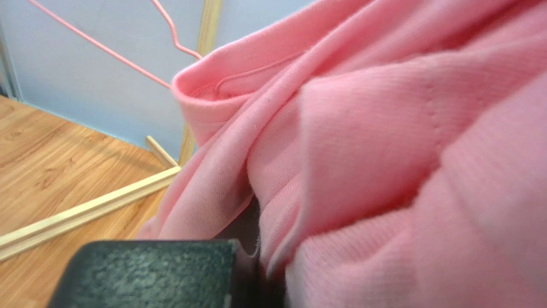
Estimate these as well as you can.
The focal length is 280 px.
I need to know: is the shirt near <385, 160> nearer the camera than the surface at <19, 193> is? yes
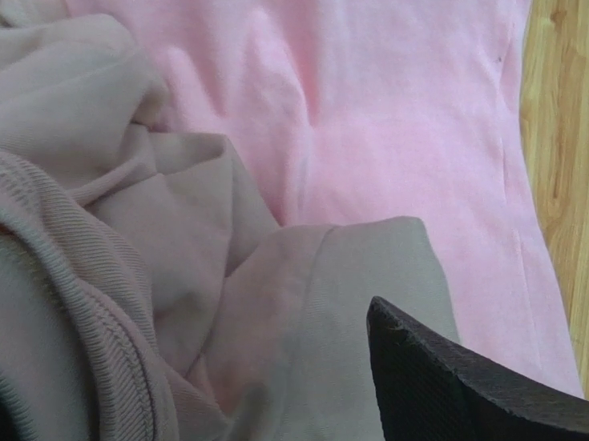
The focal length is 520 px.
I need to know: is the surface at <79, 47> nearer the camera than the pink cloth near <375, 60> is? yes
